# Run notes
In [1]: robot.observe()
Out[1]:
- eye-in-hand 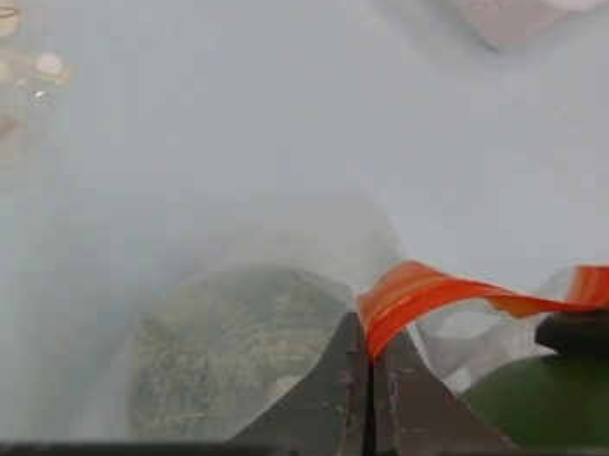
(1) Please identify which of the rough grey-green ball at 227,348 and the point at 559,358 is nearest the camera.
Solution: The point at 559,358.
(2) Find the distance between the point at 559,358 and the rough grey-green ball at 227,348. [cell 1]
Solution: 0.239 meters.
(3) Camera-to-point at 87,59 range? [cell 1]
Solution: 0.464 meters.
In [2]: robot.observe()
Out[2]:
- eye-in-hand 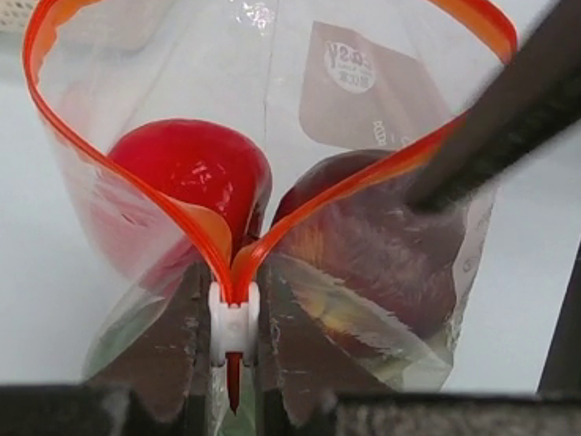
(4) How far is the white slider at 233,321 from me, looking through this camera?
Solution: 0.106 meters.
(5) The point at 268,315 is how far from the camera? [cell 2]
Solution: 0.110 meters.
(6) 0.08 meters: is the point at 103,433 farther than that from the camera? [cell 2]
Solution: No.
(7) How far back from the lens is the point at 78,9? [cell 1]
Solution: 0.478 meters.
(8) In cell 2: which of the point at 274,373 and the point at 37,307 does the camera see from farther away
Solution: The point at 37,307.
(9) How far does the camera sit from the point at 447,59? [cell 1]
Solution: 0.530 meters.
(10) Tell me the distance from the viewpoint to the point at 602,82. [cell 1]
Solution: 0.558 meters.
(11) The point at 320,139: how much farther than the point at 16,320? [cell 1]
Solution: 0.088 meters.
